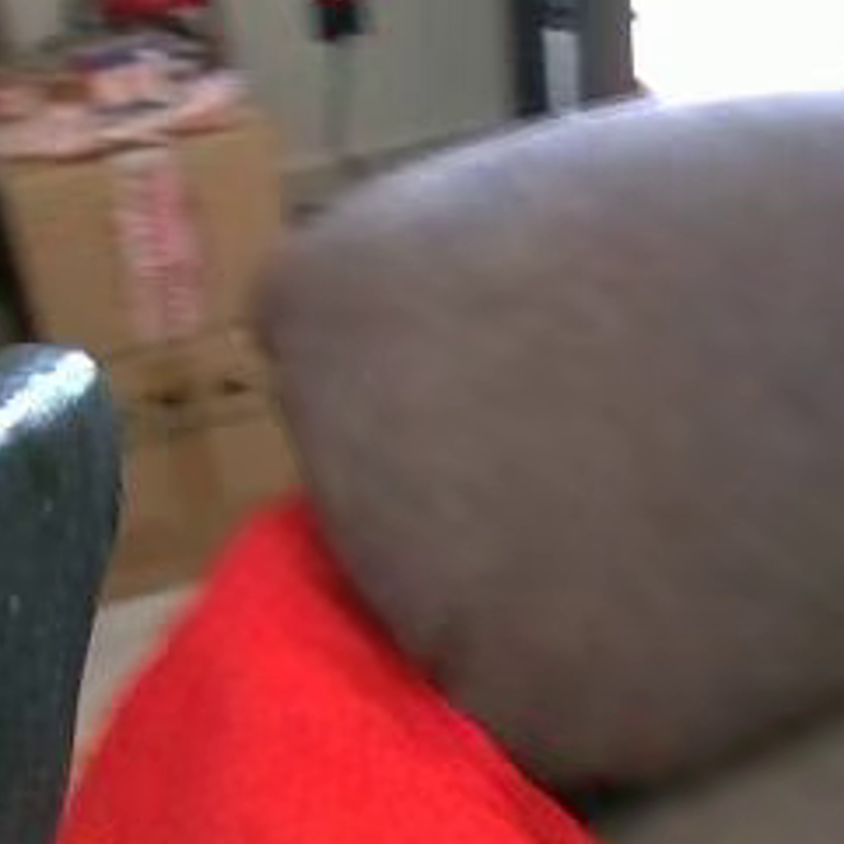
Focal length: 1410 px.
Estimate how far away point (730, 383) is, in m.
0.431
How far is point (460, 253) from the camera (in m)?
0.471
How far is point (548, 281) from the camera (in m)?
0.454
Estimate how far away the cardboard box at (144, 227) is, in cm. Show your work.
True span ~ 16.1 cm
Edges: (130, 148), (164, 338)
Span in the image = sqrt((164 - 130)**2 + (338 - 148)**2) = 193 px
Depth = focal length * true span / span in the image = 1410 * 16.1 / 193 = 117.6 cm
